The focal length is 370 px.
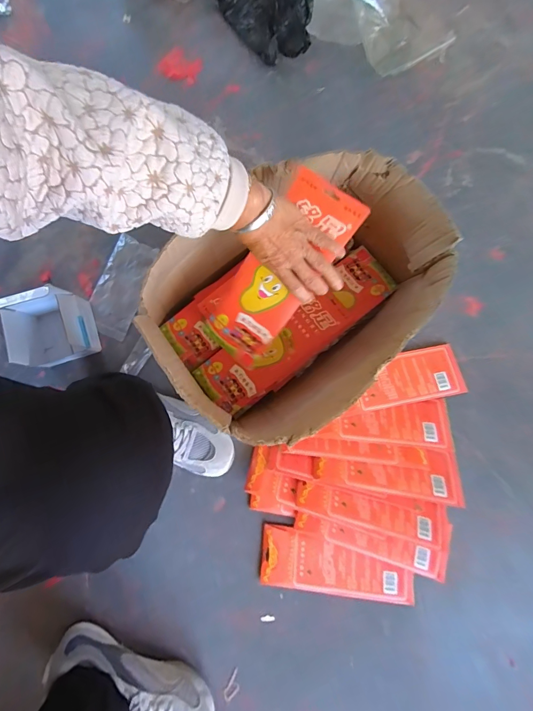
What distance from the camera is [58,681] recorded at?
0.542 m

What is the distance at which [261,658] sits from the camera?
0.683 metres

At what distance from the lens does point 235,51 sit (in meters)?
0.714

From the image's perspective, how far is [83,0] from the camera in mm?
708

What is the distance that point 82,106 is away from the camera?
0.184 meters

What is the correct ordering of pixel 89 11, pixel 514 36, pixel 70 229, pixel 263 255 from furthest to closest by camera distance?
pixel 514 36 → pixel 89 11 → pixel 70 229 → pixel 263 255

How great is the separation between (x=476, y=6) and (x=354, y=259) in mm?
811

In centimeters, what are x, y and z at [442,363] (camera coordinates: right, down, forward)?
(31.0, -0.1, 73.3)

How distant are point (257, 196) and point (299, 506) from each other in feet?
1.664

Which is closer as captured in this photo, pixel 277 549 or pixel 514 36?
pixel 277 549

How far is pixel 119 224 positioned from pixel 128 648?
0.668m

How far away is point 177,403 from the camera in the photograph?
2.074 feet

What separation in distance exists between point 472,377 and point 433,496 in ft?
0.756

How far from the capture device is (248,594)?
68.0 centimetres

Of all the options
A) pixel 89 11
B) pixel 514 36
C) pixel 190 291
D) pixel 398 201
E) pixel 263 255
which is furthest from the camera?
pixel 514 36

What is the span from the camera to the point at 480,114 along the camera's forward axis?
31.44 inches

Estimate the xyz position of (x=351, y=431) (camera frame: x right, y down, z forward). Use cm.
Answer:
(13.3, 11.5, 68.4)

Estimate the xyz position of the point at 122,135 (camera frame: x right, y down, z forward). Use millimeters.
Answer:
(-91, -139, 198)

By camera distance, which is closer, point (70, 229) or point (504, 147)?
point (70, 229)

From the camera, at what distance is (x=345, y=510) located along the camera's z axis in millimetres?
665

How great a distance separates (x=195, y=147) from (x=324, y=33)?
2.694ft

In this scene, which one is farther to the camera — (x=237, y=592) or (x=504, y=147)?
(x=504, y=147)

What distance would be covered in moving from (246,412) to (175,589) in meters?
0.334
